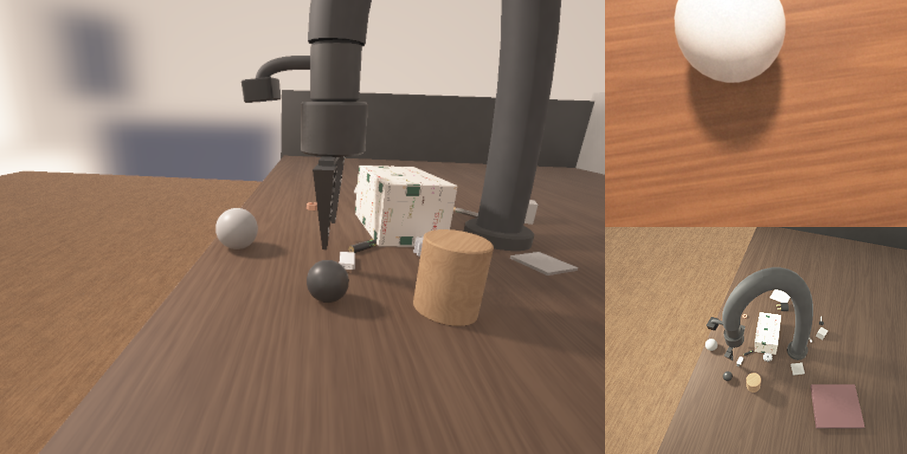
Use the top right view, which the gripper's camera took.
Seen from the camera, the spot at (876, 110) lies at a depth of 177 millimeters.
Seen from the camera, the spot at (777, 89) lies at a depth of 176 millimeters.
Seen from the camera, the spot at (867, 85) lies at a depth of 176 millimeters.
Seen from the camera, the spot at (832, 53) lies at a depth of 175 millimeters.
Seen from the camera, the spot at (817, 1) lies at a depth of 173 millimeters.
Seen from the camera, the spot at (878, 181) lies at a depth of 180 millimeters.
